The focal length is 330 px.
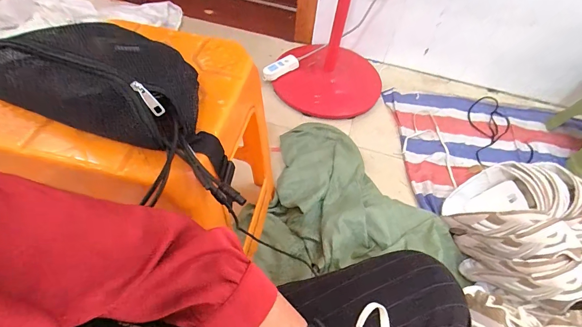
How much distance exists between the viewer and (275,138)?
1.12 meters

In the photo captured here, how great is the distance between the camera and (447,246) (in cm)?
83.0

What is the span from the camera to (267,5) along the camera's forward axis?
1869 mm

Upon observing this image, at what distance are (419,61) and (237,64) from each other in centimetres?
105.5

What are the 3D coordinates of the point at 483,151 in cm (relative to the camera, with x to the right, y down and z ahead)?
(65.2, -4.1, 112.7)

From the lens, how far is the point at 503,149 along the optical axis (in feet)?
3.76

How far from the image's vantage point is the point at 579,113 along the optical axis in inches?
44.14

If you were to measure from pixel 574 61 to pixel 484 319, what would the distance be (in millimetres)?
1172

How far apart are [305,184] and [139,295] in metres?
0.71

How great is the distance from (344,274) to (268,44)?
4.337ft

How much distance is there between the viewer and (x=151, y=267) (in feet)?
0.81

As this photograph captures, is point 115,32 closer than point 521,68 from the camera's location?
Yes

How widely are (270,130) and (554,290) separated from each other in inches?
33.74

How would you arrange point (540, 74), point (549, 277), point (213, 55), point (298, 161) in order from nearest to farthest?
point (213, 55), point (549, 277), point (298, 161), point (540, 74)

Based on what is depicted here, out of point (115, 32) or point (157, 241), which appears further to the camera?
point (115, 32)

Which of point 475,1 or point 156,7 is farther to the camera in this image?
point 156,7

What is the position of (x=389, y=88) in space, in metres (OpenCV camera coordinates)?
(0.380, -0.287, 1.275)

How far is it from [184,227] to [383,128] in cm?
99.9

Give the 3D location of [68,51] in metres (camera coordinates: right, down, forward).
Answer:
(-0.261, -0.131, 0.389)

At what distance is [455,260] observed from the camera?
83.8 centimetres

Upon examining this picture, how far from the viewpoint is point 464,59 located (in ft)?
4.27

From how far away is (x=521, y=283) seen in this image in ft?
2.28

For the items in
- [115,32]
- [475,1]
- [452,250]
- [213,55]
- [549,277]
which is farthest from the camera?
[475,1]
